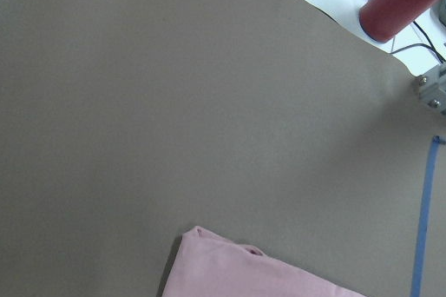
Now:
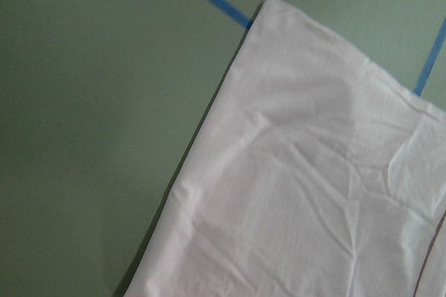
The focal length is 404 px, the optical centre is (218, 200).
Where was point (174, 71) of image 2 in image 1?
out of view
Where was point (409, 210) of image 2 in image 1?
out of view
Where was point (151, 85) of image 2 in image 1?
out of view
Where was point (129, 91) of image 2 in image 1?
out of view
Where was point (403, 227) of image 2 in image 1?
out of view
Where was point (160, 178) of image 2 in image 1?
out of view
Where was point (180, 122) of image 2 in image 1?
out of view
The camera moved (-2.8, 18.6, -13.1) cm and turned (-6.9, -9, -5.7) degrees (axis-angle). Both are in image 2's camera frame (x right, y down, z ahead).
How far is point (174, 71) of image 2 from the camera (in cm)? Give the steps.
Same point in image 1: out of view, so can't triangulate
Depth by eye ≈ 35.9 cm
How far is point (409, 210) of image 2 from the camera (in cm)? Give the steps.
Same point in image 1: out of view, so can't triangulate
Depth by eye ≈ 40.4 cm
